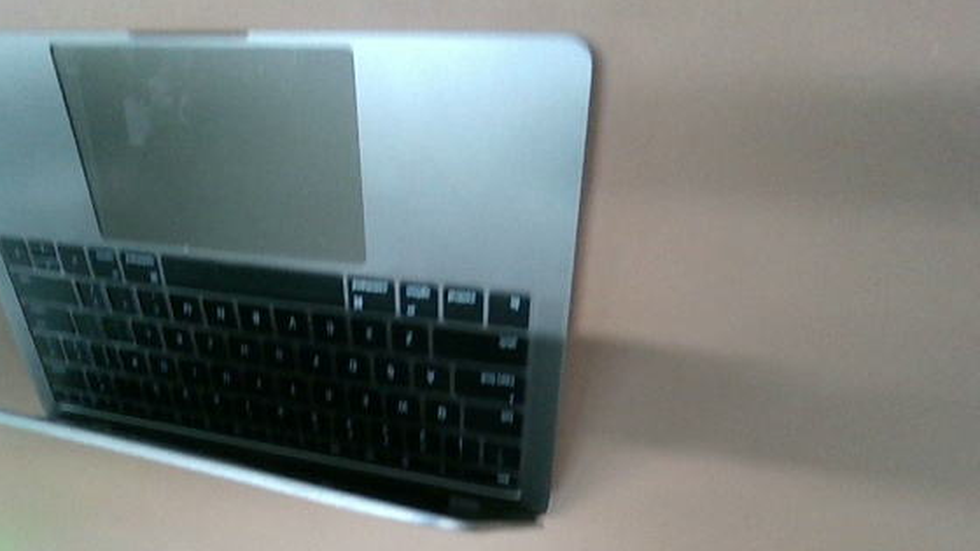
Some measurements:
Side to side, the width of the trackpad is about 8.7 centimeters.
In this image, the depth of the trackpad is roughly 27.6 centimeters.
